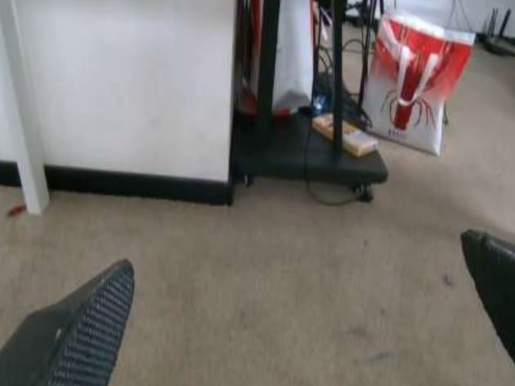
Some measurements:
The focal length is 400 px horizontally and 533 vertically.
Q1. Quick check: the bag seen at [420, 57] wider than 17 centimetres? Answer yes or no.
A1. yes

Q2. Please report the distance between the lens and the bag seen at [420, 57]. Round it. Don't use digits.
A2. one hundred twenty-three centimetres

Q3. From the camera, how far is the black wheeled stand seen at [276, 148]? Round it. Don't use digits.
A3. one hundred five centimetres

